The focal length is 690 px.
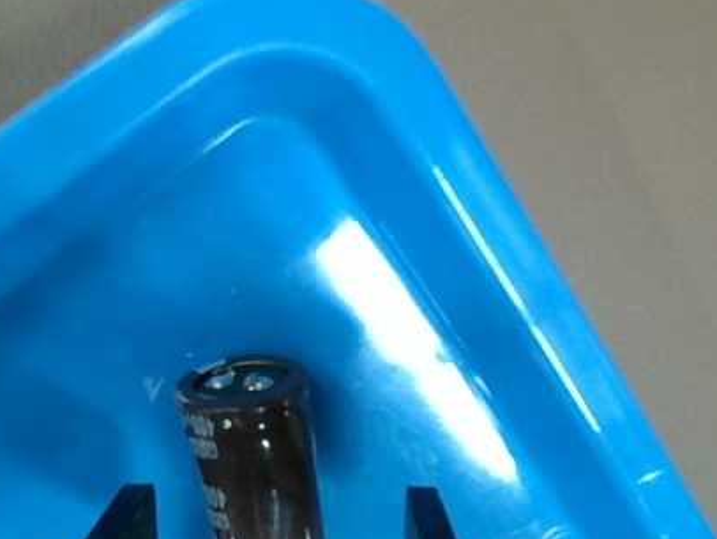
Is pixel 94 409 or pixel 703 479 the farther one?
pixel 703 479

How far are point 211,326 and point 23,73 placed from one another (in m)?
0.07

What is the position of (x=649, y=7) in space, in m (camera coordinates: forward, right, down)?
(0.173, 0.071, -0.064)

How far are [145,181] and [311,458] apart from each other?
71mm

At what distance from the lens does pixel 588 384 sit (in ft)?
0.50

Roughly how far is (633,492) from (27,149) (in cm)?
14.8

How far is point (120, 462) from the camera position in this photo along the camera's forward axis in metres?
0.16

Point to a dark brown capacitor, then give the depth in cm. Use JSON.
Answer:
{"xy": [258, 499], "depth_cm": 14.2}

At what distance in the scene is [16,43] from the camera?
141mm

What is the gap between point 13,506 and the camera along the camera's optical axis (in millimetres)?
157

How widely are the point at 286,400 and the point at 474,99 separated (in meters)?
0.08

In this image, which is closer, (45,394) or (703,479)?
(45,394)

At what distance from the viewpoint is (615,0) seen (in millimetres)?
171

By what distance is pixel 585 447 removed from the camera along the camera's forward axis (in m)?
0.16

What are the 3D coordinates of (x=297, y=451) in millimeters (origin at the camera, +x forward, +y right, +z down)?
(145, -13, 39)

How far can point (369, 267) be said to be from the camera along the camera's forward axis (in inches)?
6.54

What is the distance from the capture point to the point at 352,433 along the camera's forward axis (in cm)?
17.4

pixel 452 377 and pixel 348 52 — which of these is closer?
pixel 348 52
